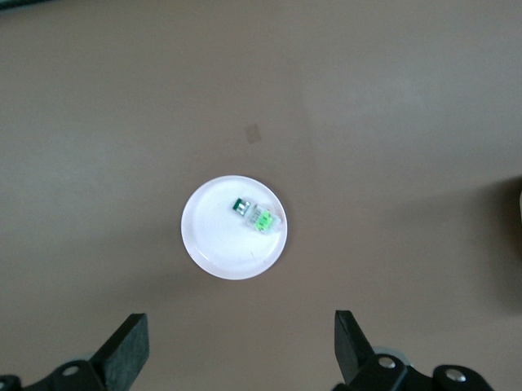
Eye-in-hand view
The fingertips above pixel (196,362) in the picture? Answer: Yes.
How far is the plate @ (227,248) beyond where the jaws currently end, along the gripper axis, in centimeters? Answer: 40.5cm.
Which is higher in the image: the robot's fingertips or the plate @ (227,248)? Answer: The plate @ (227,248).
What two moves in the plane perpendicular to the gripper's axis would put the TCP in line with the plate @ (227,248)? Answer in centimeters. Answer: Left: 5.6cm, down: 6.2cm.
